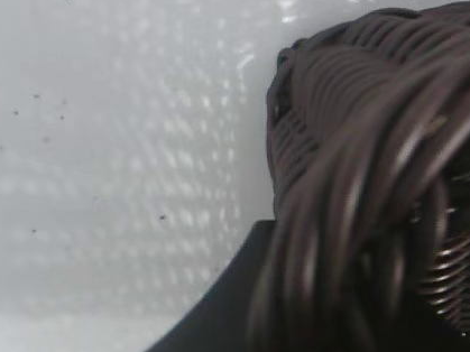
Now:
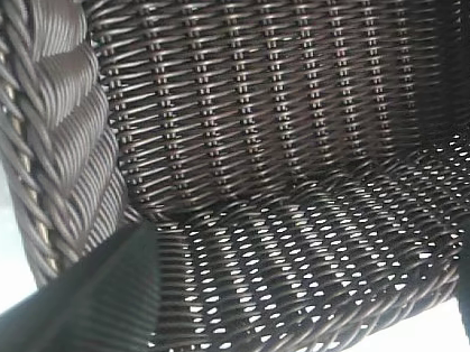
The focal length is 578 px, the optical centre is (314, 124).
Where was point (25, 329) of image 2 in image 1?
on the gripper
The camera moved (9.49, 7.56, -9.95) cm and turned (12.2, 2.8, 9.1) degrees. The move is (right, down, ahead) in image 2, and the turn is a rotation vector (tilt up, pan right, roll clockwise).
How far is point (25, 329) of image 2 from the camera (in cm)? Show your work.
Match in image 1: it moves with the camera, so can't triangulate
Depth by eye ≈ 7.6 cm
